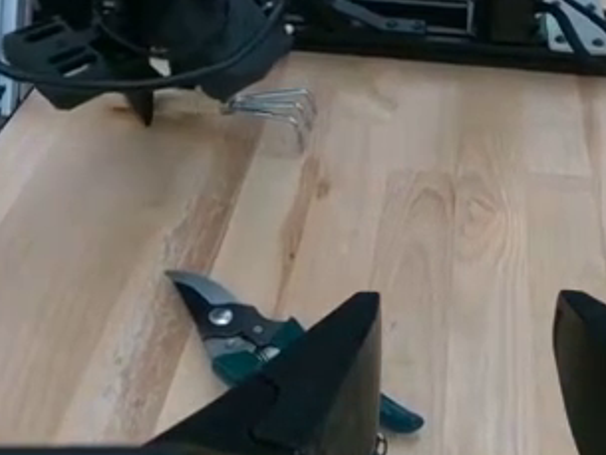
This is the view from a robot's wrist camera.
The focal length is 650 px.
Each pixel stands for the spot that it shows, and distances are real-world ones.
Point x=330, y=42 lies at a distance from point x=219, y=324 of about 0.272m.
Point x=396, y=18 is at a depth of 0.509m.
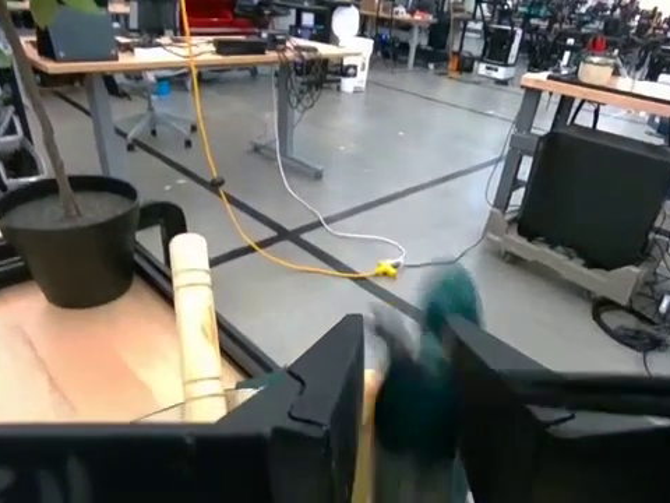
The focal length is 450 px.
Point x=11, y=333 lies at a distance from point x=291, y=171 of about 2.677m.
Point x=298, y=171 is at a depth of 3.031m.
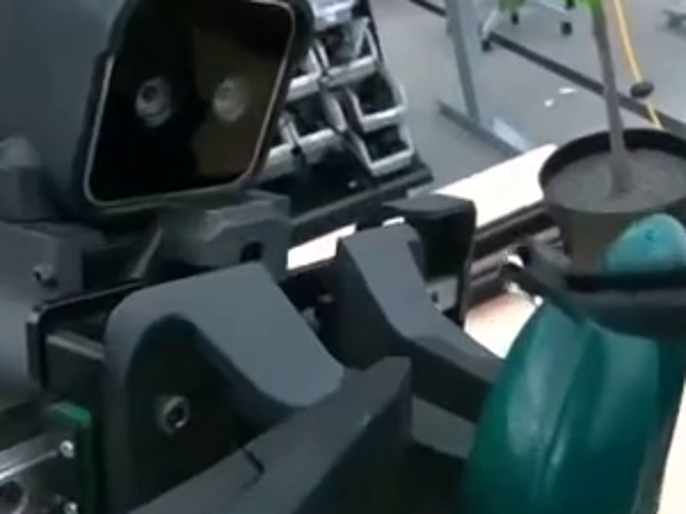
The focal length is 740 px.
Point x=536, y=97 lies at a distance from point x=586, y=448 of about 2.860m.
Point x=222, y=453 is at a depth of 0.121m.
